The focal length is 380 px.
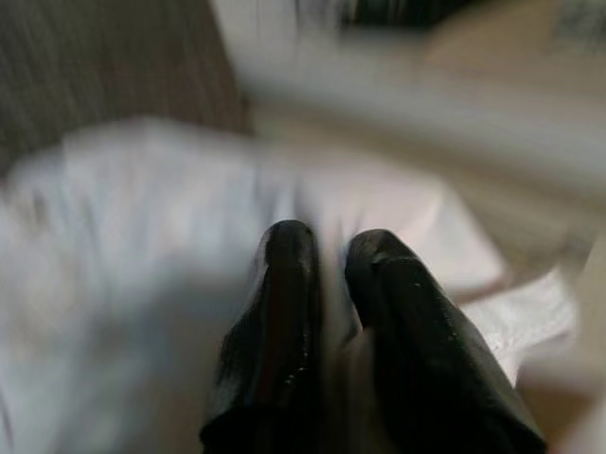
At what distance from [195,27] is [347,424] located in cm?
35.6

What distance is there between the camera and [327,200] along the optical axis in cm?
10.5

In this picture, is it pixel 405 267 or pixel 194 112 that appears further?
pixel 194 112

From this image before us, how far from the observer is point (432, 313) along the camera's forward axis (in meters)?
0.060

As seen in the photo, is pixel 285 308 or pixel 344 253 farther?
pixel 344 253

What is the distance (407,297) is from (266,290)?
24 millimetres

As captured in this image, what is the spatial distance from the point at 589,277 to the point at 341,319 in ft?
0.877

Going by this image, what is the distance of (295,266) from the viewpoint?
7.1 cm

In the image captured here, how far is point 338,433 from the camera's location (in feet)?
0.214

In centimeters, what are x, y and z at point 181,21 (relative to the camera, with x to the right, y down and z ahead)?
(-10.5, -17.3, 32.7)

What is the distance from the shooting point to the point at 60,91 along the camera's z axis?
0.906 feet

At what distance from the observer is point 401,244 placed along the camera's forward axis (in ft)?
0.271

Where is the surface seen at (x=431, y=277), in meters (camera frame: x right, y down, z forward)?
(0.023, 0.010, 0.070)

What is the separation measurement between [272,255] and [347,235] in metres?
0.029

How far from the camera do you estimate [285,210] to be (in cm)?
11.5

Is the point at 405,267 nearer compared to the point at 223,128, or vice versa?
the point at 405,267

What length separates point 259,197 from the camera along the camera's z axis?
0.123 meters

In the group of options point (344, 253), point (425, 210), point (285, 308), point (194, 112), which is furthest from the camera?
point (194, 112)

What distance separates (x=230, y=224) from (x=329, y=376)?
0.065 metres

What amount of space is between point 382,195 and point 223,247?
50 millimetres

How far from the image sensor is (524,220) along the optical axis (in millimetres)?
279

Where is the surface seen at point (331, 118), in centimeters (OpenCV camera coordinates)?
(2.6, -9.4, 34.4)

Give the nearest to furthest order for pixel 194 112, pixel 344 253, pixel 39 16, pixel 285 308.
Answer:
pixel 285 308 < pixel 344 253 < pixel 39 16 < pixel 194 112
